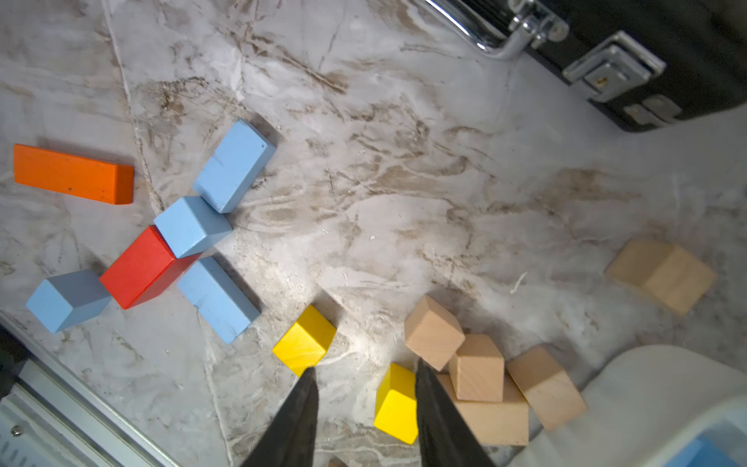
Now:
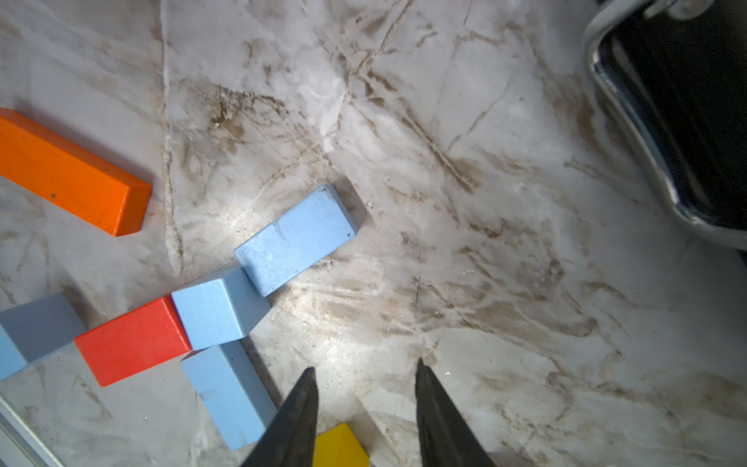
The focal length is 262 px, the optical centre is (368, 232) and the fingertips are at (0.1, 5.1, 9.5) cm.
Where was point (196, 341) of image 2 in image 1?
[176, 250]
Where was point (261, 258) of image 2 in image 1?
[210, 184]
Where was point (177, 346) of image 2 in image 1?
[165, 258]
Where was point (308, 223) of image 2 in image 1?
[233, 145]
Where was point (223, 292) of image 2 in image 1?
[186, 208]
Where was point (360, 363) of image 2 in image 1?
[307, 251]
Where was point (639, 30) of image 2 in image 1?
out of view
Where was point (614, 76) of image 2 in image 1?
out of view
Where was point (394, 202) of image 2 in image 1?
[294, 119]
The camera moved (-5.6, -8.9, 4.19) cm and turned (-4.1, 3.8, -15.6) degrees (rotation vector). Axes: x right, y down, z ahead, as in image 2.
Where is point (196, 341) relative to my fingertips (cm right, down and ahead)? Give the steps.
Match in image 1: (176, 250)
Lens distortion: small
Without the rotation = (176, 250) rotated by (4.1, -3.8, 15.6) degrees = (152, 174)
Shift in y = 174 - 341 = -167 px
Pixels from centre = 174 - 232 = -58 px
Depth = (focal length * move down - pixels from centre * move ahead) / shift = (262 * (-8.9) - (-58) * 4.19) / (-167) = (-2331.8 - (-243.02)) / (-167) = -2088.78 / (-167) = 12.5 cm
Right of the camera: about -8.2 cm
Down from the camera: about 4.9 cm
Offset = (right, down, depth) - fingertips = (-8.2, 4.9, 12.5) - (0.1, 5.1, 9.5) = (-8.3, -0.2, 3.0) cm
If I closed now, would that point be between the fingertips? no
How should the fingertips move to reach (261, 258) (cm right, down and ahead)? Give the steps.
Match in image 1: (210, 184)
Lens distortion: small
Without the rotation = (210, 184) rotated by (4.1, -3.8, 15.6) degrees = (205, 116)
Shift in y = 116 - 258 = -142 px
Pixels from centre = 116 - 232 = -116 px
Depth = (focal length * move down - pixels from centre * move ahead) / shift = (262 * (-8.9) - (-116) * 4.19) / (-142) = (-2331.8 - (-486.04)) / (-142) = -1845.76 / (-142) = 13.0 cm
Right of the camera = (x - centre x) * depth / focal length = (261 - 368) * 13.0 / 262 = -5.3 cm
Down from the camera = (y - centre y) * depth / focal length = (258 - 232) * 13.0 / 262 = 1.3 cm
Offset = (right, down, depth) - fingertips = (-5.3, 1.3, 13.0) - (0.1, 5.1, 9.5) = (-5.4, -3.8, 3.5) cm
If I closed now, would that point be between the fingertips? no
